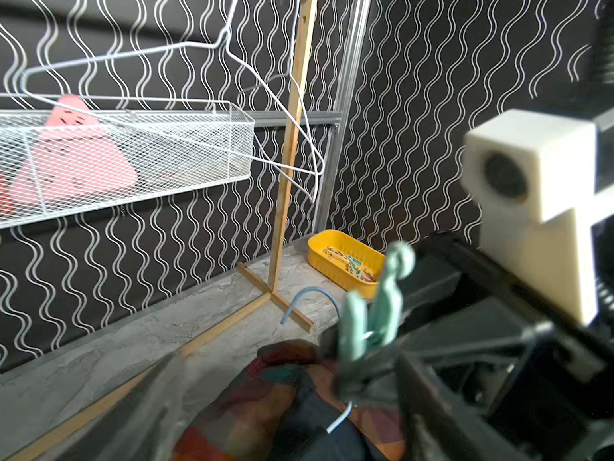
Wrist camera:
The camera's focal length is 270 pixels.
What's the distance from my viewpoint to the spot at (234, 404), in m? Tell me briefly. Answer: Along the camera's viewing axis, the spot at (234, 404) is 0.338 m out.
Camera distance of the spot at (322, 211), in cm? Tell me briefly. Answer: The spot at (322, 211) appears at a camera distance of 102.1 cm.
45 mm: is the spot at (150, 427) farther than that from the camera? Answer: yes
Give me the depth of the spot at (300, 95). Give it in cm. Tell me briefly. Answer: The spot at (300, 95) is at a depth of 44.9 cm.
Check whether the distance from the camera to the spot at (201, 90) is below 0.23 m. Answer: no
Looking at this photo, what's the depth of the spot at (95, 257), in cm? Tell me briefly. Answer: Seen from the camera, the spot at (95, 257) lies at a depth of 48.6 cm.
